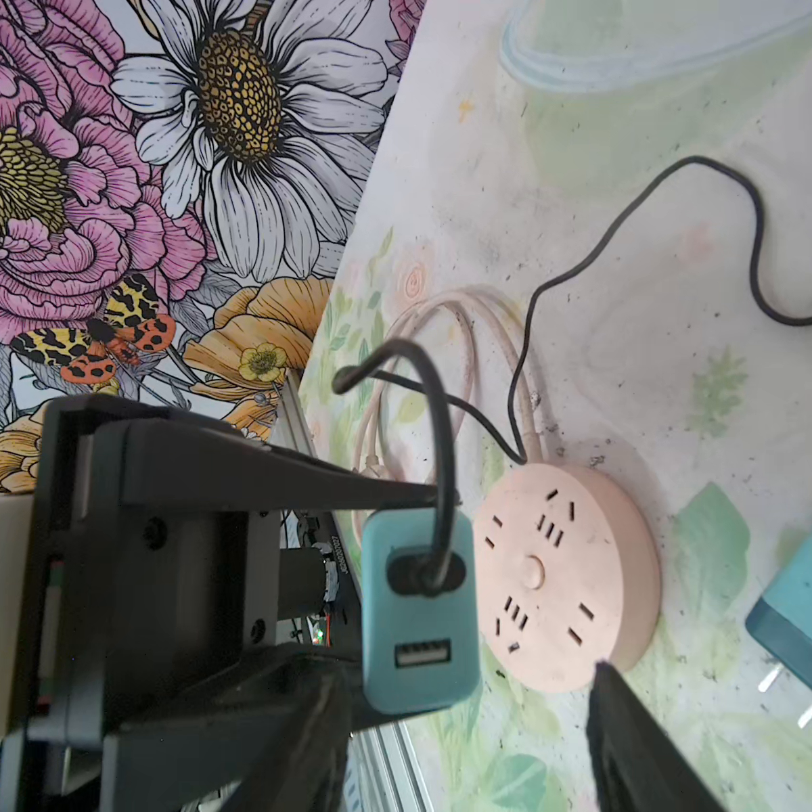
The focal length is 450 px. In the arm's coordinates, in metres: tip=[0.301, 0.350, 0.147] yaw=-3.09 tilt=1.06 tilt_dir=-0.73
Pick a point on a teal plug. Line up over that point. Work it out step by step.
Teal plug: pixel (417, 612)
Going straight down, the gripper lands at: (742, 611)
Gap right in the image ~ -0.012 m
Gap up in the image ~ 0.013 m
Image right, in the arm's axes = (cos(yaw), sin(yaw)) = (cos(-3.09), sin(-3.09)) = (-0.999, -0.052)
Image up, in the arm's axes = (-sin(yaw), cos(yaw)) = (0.052, -0.999)
Move = gap right * image right + gap up * image up = -0.012 * (-0.999, -0.052) + 0.013 * (0.052, -0.999) = (0.013, -0.012) m
Goal = tip + move = (0.301, 0.350) + (0.013, -0.012) = (0.314, 0.338) m
Distance to move = sqrt(0.013**2 + (-0.012)**2) = 0.018 m
Lined up before moving (within 0.02 m)? 0.018 < 0.02, so yes
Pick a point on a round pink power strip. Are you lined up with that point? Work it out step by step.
Round pink power strip: pixel (561, 576)
Going straight down, the gripper lands at: (742, 611)
Gap right in the image ~ -0.065 m
Gap up in the image ~ 0.008 m
Image right, in the arm's axes = (cos(yaw), sin(yaw)) = (cos(-3.09), sin(-3.09)) = (-0.999, -0.052)
Image up, in the arm's axes = (-sin(yaw), cos(yaw)) = (0.052, -0.999)
Move = gap right * image right + gap up * image up = -0.065 * (-0.999, -0.052) + 0.008 * (0.052, -0.999) = (0.065, -0.005) m
Goal = tip + move = (0.301, 0.350) + (0.065, -0.005) = (0.366, 0.345) m
Distance to move = sqrt(0.065**2 + (-0.005)**2) = 0.065 m
Lined up (within 0.02 m)? 0.065 >= 0.02, so no
